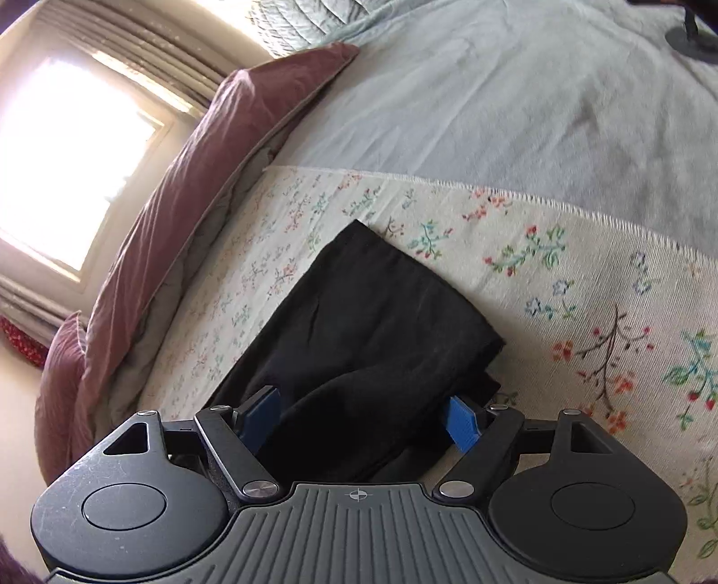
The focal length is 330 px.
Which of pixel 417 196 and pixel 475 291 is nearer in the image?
pixel 475 291

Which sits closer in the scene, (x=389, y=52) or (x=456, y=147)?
(x=456, y=147)

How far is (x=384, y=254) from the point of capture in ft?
0.839

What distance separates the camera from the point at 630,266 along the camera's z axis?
12.6cm

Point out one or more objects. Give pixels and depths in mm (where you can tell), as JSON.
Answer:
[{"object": "floral cloth", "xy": [583, 292], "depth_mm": 142}, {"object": "pants", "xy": [377, 306], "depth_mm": 216}, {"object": "bright window", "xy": [67, 157]}]

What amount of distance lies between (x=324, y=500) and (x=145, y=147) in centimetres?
272.8

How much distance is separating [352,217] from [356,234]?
4.0 centimetres

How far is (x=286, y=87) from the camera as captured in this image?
63.5cm

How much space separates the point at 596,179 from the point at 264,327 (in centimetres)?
31.2

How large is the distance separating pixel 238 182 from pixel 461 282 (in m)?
0.638

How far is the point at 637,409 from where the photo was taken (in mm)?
103

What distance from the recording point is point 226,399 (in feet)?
1.051

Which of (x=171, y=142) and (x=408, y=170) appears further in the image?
(x=171, y=142)

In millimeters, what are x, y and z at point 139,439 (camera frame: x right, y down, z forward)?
(-66, 37, 79)

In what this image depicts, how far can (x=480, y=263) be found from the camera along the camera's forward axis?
0.196 m

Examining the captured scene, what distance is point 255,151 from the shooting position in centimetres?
65.1

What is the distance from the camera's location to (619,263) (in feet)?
0.430

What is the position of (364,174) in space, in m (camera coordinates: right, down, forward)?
(0.002, -0.152, 0.349)
